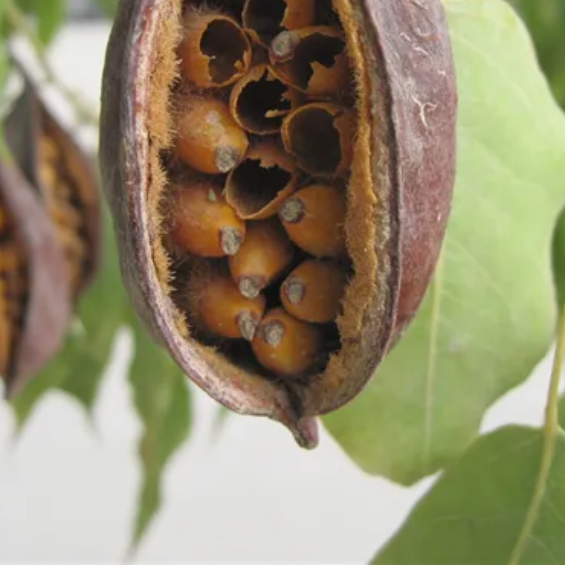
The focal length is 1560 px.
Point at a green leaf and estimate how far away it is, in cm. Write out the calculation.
Location: (477, 261)
Opposite edges: (413, 481), (518, 19)
Span in pixels = √((518 - 413)² + (481 - 19)²) = 474 px
Actual span ≈ 6.7 cm
Depth = focal length × actual span / span in pixels = 1560 × 6.7 / 474 = 22.1 cm
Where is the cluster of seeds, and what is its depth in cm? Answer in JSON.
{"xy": [263, 139], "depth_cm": 19.3}
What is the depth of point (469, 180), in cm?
22.3
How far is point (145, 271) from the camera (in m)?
0.178
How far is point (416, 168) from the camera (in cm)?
17.9
